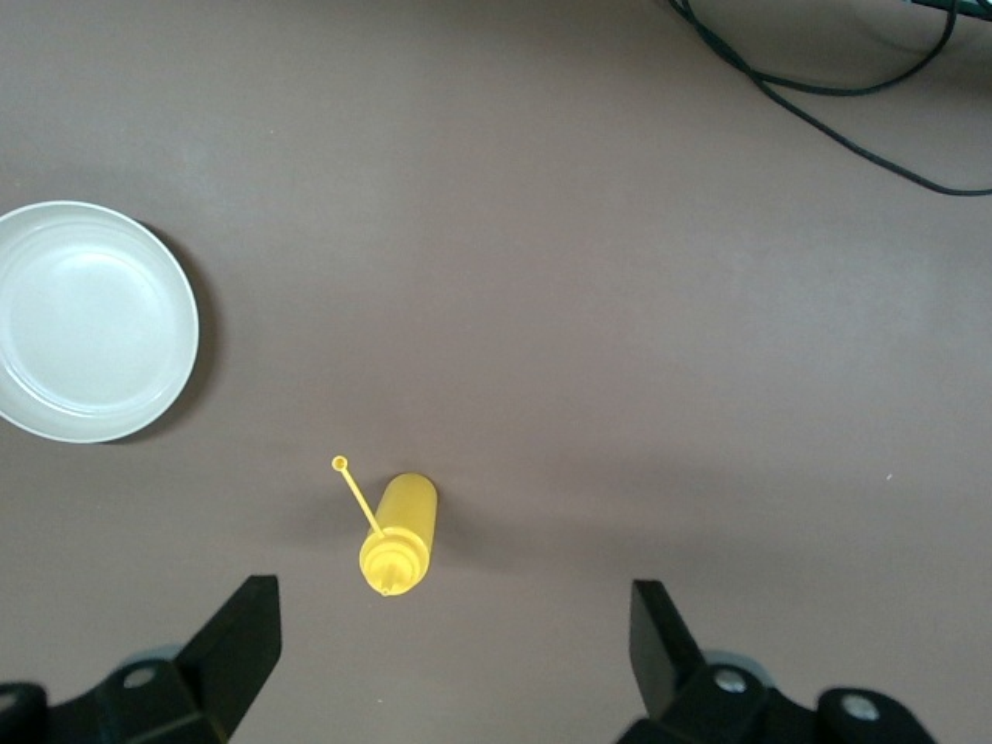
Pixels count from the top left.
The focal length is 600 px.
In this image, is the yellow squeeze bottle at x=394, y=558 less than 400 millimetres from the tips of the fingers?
Yes.
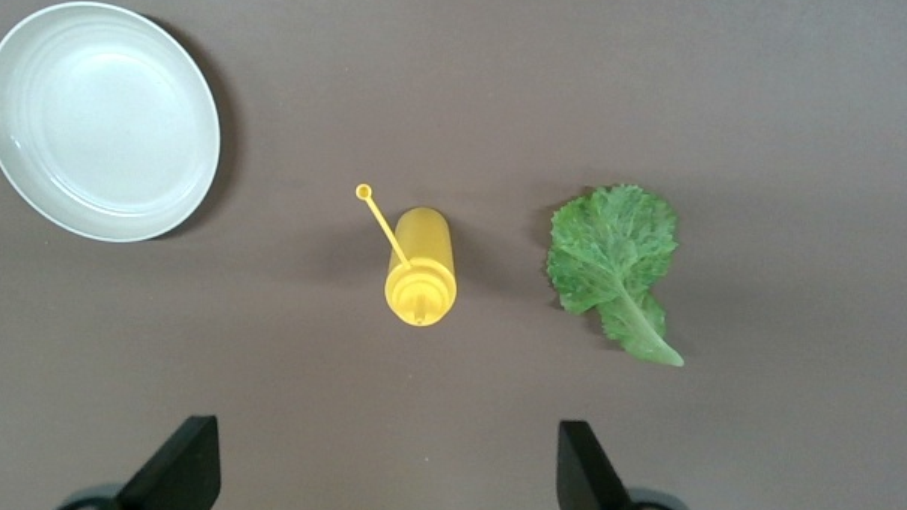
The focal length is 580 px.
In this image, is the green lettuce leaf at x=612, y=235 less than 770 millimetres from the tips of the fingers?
Yes.
